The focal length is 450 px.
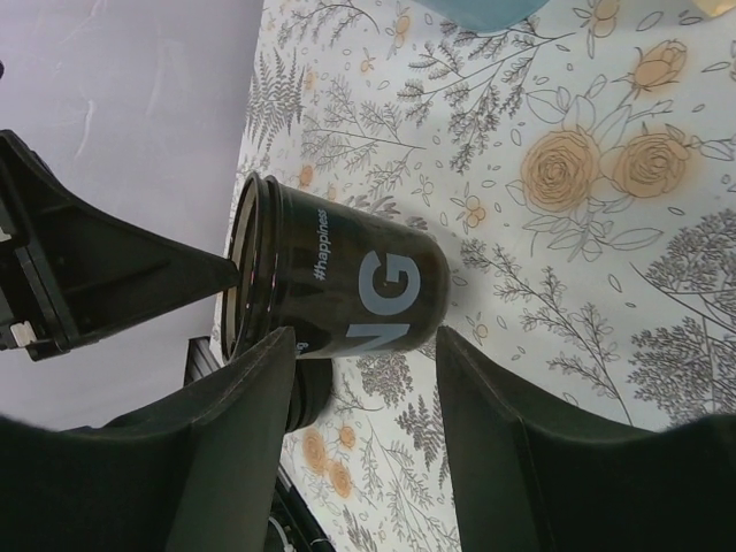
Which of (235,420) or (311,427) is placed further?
(311,427)

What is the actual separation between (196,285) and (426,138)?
16.3 centimetres

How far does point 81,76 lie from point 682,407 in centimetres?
52.9

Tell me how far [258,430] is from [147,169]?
1.547 feet

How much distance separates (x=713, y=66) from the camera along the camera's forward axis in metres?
0.168

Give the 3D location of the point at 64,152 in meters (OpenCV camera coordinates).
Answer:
(-0.300, -0.127, 0.441)

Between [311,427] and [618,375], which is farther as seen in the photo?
[311,427]

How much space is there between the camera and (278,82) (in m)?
0.431

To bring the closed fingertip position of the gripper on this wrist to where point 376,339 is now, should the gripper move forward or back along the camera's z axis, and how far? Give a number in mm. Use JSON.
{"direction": "forward", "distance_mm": 59}

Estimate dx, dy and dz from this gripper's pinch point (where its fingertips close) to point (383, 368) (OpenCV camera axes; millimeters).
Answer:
(12, 43, 171)

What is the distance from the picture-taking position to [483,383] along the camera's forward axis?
0.095 m

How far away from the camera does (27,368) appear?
0.513m

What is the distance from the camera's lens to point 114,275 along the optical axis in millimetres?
212

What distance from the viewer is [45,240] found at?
198 mm

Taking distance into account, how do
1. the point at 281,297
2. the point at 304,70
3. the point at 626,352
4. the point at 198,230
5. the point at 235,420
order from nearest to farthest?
the point at 235,420
the point at 281,297
the point at 626,352
the point at 304,70
the point at 198,230

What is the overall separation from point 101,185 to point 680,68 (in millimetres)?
499

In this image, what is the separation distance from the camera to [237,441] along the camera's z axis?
3.37 inches

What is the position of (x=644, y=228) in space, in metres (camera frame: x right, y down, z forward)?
(0.115, -0.022, 0.187)

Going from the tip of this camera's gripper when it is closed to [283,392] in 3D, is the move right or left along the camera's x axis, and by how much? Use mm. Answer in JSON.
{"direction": "left", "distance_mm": 23}

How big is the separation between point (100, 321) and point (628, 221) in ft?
0.796

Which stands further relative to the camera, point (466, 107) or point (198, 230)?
point (198, 230)

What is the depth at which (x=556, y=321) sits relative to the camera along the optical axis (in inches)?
8.62

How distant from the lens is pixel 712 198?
16.9cm

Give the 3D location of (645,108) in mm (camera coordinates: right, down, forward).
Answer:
(115, -72, 186)

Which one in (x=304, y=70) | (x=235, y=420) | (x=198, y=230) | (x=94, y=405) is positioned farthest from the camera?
(x=94, y=405)

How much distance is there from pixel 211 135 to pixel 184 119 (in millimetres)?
33

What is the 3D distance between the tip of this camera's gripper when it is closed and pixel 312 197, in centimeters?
7.6
